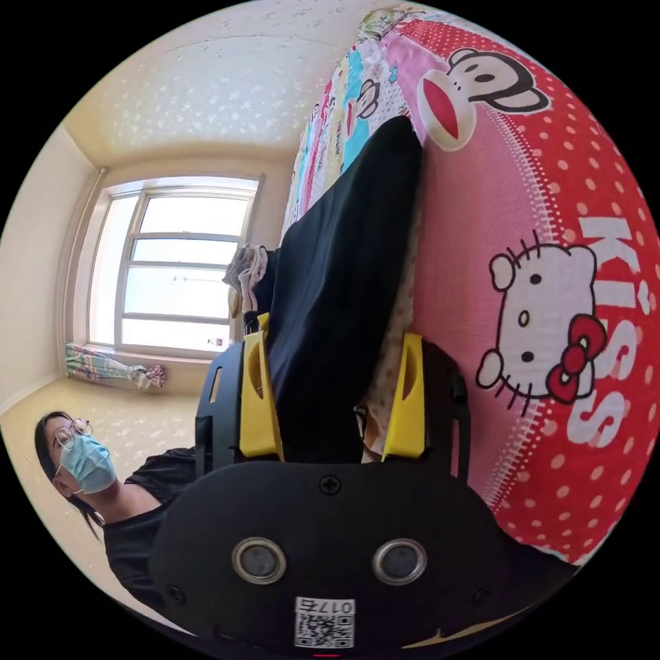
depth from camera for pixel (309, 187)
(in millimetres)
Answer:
approximately 495 mm
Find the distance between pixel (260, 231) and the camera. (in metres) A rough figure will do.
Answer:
approximately 1.29 m
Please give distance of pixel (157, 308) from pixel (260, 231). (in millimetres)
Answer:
approximately 1098 mm
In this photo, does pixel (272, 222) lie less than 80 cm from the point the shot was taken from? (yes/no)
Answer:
no
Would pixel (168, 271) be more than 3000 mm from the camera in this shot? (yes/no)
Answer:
no
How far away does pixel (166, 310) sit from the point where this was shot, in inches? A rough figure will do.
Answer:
approximately 51 in
